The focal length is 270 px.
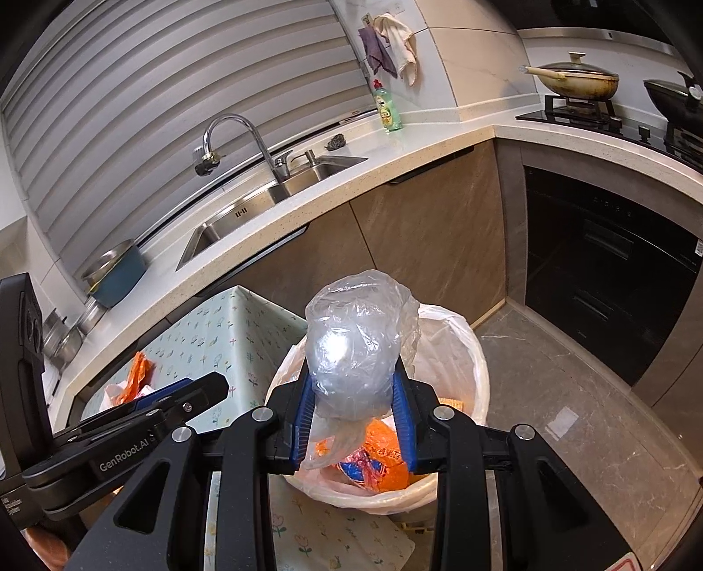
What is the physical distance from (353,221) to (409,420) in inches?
22.51

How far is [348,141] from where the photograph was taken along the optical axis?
1.035m

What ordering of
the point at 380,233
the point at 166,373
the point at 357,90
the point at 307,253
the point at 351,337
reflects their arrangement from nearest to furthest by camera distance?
the point at 351,337
the point at 166,373
the point at 307,253
the point at 380,233
the point at 357,90

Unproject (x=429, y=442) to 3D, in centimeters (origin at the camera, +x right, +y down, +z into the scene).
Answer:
(2.2, 4.5, 6.7)

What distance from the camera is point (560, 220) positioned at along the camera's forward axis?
1.969 feet

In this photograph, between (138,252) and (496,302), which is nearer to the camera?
(138,252)

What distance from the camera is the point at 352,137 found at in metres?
1.039

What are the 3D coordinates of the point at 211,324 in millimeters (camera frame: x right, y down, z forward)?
(-252, 68, 444)

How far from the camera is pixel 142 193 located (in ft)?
2.715

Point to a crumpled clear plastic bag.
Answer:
(351,352)

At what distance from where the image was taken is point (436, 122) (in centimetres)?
81.4

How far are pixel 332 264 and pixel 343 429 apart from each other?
532 millimetres

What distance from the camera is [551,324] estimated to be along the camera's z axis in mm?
846

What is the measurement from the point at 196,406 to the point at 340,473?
0.855 ft

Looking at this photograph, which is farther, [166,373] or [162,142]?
[162,142]

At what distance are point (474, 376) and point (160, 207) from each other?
1.195m

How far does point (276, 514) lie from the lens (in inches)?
6.53

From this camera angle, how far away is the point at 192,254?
69.3 centimetres
